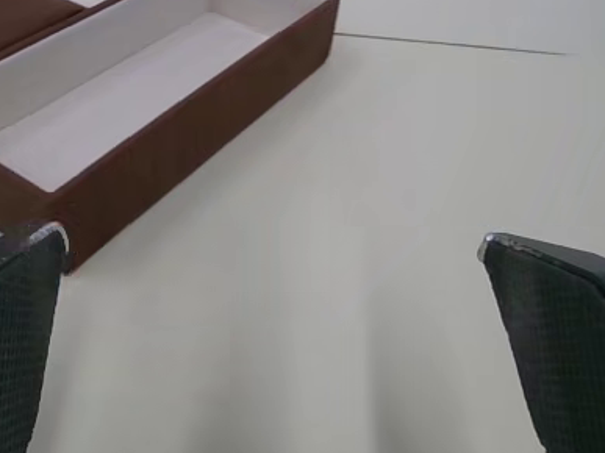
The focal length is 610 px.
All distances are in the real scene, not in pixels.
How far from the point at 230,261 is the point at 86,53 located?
115mm

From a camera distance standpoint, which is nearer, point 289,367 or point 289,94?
point 289,367

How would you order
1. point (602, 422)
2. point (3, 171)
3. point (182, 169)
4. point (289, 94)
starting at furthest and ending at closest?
point (289, 94)
point (182, 169)
point (3, 171)
point (602, 422)

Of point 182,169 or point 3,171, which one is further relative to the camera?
point 182,169

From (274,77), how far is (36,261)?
17.0 centimetres

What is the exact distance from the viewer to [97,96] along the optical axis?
237mm

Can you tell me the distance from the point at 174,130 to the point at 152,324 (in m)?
0.064

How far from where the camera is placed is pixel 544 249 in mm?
94

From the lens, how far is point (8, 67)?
20.4 centimetres

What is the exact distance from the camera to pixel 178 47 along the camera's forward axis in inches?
10.63

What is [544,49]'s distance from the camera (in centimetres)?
30.6

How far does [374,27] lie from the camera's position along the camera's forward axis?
30.7 cm

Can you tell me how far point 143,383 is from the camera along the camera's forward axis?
150mm

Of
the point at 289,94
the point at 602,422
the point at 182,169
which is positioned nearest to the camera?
the point at 602,422

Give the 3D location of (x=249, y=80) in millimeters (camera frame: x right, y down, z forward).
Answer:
(-20, -54, 223)

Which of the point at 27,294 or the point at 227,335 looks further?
the point at 227,335

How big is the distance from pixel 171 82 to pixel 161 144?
7.2cm

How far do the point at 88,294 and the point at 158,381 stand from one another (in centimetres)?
3.6

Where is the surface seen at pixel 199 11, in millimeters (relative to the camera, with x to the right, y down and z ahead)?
(-50, -105, 290)

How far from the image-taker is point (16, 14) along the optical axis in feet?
0.739

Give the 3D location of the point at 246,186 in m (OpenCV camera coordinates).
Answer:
(-0.020, -0.014, 0.211)

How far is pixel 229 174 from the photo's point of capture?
21.5cm
